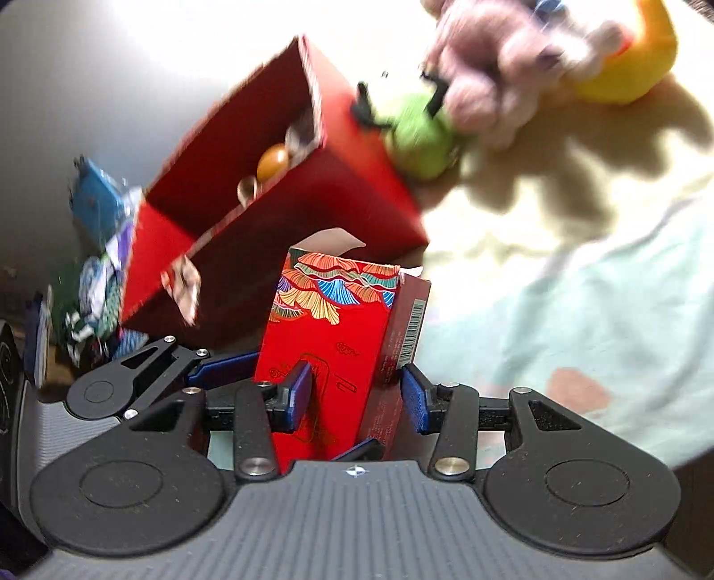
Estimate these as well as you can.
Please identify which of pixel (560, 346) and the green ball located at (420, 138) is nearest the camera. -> Pixel (560, 346)
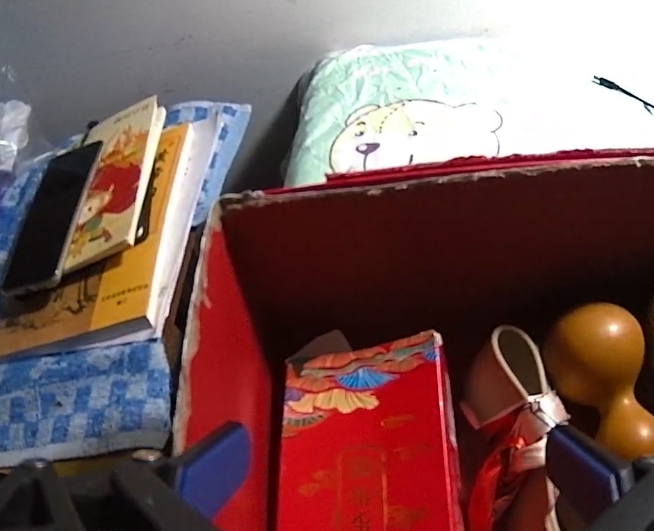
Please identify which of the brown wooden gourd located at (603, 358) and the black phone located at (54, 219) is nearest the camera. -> The brown wooden gourd
